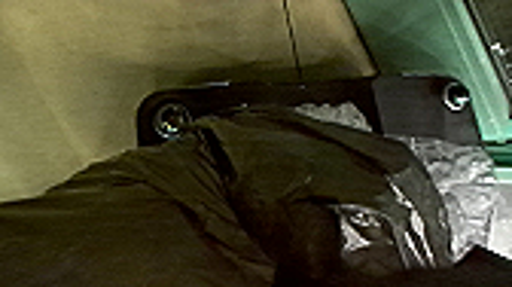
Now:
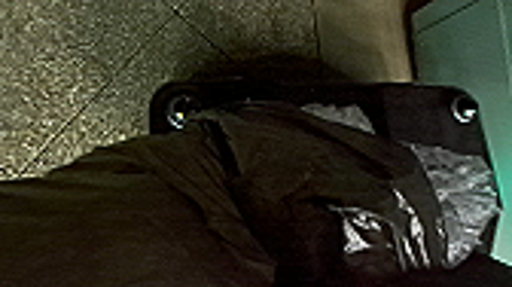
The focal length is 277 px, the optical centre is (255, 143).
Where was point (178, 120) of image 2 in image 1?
[166, 130]
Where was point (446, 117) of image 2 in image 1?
[438, 106]
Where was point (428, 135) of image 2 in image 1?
[422, 127]
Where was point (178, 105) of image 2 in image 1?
[165, 115]
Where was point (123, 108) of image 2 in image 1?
[111, 123]
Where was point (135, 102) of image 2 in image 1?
[123, 116]
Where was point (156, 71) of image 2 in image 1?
[143, 83]
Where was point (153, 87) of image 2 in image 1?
[141, 99]
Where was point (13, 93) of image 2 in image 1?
out of view
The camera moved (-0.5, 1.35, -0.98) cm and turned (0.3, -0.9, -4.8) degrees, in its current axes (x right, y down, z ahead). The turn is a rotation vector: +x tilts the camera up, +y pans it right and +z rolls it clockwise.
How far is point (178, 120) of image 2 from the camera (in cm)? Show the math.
Match in image 1: (166, 130)
Lens distortion: small
With the camera's turn undone = (166, 130) rotated by (-0.3, 0.9, 4.8) degrees = (172, 124)
Disparity in x = 172 - 178 = -6 px, too small to triangulate
Estimated depth ≈ 42.4 cm
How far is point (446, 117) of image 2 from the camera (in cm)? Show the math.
Match in image 1: (438, 106)
Lens distortion: small
With the camera's turn undone = (438, 106) rotated by (-0.3, 0.9, 4.8) degrees = (447, 123)
Disparity in y = 123 - 117 = 6 px, too small to triangulate
Estimated depth ≈ 54.8 cm
